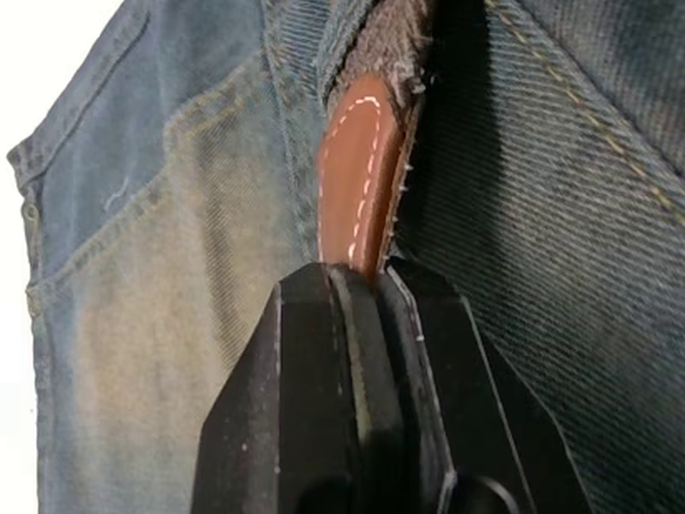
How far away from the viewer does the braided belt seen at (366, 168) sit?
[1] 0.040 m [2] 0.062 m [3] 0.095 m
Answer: 3
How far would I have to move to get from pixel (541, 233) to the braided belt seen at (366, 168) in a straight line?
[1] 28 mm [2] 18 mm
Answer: 1
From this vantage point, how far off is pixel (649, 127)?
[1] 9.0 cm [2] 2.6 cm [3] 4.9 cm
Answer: 1
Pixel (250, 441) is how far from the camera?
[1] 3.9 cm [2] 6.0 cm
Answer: 2
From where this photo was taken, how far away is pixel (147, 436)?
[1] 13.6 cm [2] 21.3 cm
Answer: 2
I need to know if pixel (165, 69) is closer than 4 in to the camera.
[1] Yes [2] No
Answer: 2
